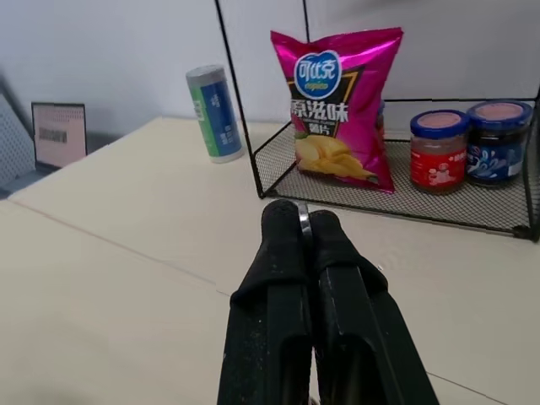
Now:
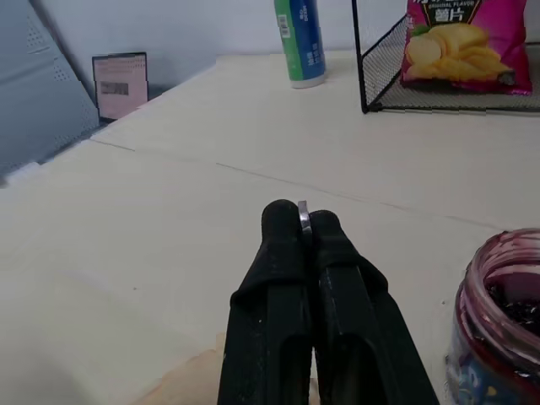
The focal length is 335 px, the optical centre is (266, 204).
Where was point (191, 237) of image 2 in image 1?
[76, 330]
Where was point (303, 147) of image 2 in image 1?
[201, 232]
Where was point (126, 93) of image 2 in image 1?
[64, 141]
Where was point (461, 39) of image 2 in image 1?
[332, 148]
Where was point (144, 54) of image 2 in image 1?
[83, 106]
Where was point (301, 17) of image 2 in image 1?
[213, 104]
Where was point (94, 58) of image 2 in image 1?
[33, 104]
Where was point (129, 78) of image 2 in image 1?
[67, 128]
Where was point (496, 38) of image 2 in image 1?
[356, 151]
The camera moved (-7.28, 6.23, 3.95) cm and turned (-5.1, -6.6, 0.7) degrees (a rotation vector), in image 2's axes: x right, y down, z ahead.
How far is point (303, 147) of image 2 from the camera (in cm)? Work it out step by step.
Match in image 1: (201, 232)
Lens distortion: small
With the camera's turn undone = (201, 232) rotated by (5.1, 6.6, -0.7) degrees = (241, 202)
Parallax in x = 241 − 303 = -62 px
Pixels from centre = 241 − 266 = -25 px
Depth = (focal length × move right − pixels from centre × move ahead) ÷ parallax = (335 × (-7.28) − (-25) × 3.95) ÷ (-62) = (-2438.8 − (-98.75)) ÷ (-62) = -2340.05 ÷ (-62) = 37.7 cm
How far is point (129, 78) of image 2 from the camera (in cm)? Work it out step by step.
Match in image 1: (67, 128)
Lens distortion: small
With the camera's turn undone = (67, 128) rotated by (5.1, 6.6, -0.7) degrees = (111, 104)
Parallax in y = 104 − 78 = 26 px
Pixels from centre = 104 − 204 = -100 px
Depth = (focal length × move down − pixels from centre × move ahead) ÷ parallax = (335 × 6.23 − (-100) × 3.95) ÷ 26 = (2087.05 − (-395)) ÷ 26 = 2482.05 ÷ 26 = 95.5 cm
